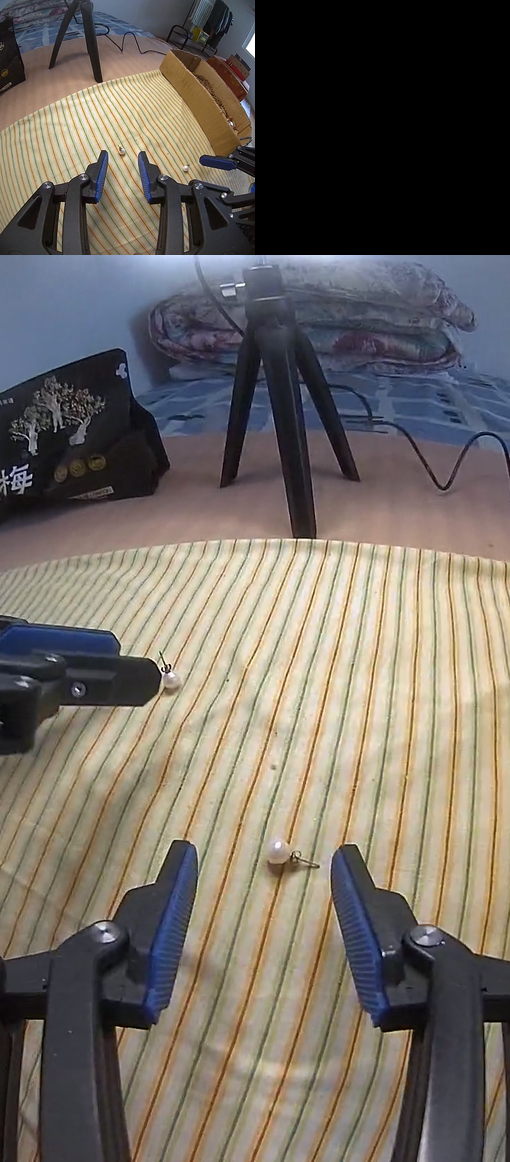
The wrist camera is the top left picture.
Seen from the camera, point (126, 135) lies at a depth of 16.4cm.
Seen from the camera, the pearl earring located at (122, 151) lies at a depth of 14.9cm.
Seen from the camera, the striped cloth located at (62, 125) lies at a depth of 14.6cm.
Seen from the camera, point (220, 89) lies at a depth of 26.7cm.
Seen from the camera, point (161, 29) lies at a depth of 146.9cm.
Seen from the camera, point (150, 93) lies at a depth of 21.8cm.
